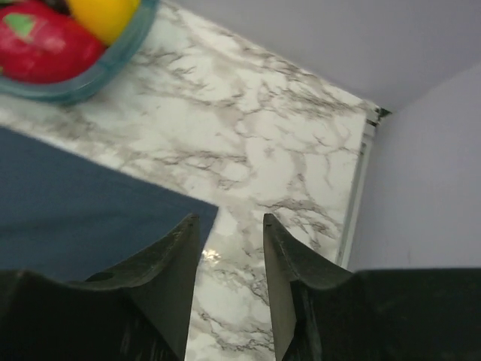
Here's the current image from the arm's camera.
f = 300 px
**hmm, the red fruit... left of my hand or right?**
Left.

**How much approach distance remains between the fingertips and the red fruit?**
20.9 centimeters.

